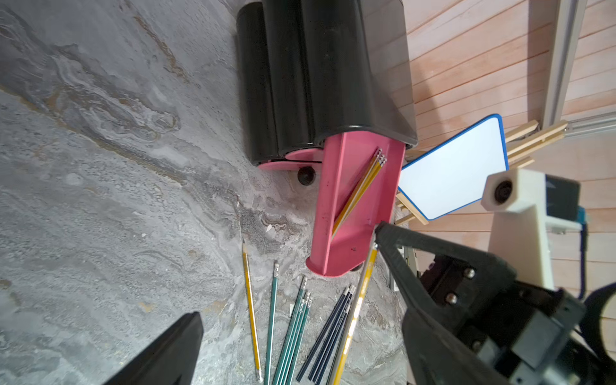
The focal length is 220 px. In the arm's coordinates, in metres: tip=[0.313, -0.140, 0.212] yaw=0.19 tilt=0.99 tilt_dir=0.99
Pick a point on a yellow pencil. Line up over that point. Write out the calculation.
Yellow pencil: pixel (244, 252)
Where the gripper would land: (167, 272)
Offset right in the image: about 0.090 m
Offset up in the image: about 0.015 m
Image right, in the arm's axes = (cos(yaw), sin(yaw)) = (cos(0.19), sin(0.19)) = (0.982, 0.189)
Image up, in the arm's axes = (-sin(yaw), cos(yaw)) = (-0.189, 0.982)
Move = offset right * image right + offset up * image up = 0.090 * (0.982, 0.189) + 0.015 * (-0.189, 0.982) = (0.086, 0.032) m
Target = tip + move = (0.313, -0.140) + (0.086, 0.032) = (0.399, -0.108) m
Length of the move = sqrt(0.086^2 + 0.032^2) = 0.092 m
Lined up before moving (within 0.02 m)? 0.092 >= 0.02, so no
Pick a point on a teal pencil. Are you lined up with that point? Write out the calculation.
Teal pencil: pixel (277, 266)
Where the gripper would land: (167, 272)
Offset right in the image: about 0.145 m
Offset up in the image: about -0.009 m, ignoring height (the point only appears above the landing spot because of the viewpoint)
Image right, in the arm's axes = (cos(yaw), sin(yaw)) = (cos(0.19), sin(0.19)) = (0.982, 0.189)
Image up, in the arm's axes = (-sin(yaw), cos(yaw)) = (-0.189, 0.982)
Move = offset right * image right + offset up * image up = 0.145 * (0.982, 0.189) + (-0.009) * (-0.189, 0.982) = (0.144, 0.019) m
Target = tip + move = (0.313, -0.140) + (0.144, 0.019) = (0.457, -0.121) m
Length of the move = sqrt(0.144^2 + 0.019^2) = 0.145 m
Lined up (within 0.02 m)? 0.145 >= 0.02, so no
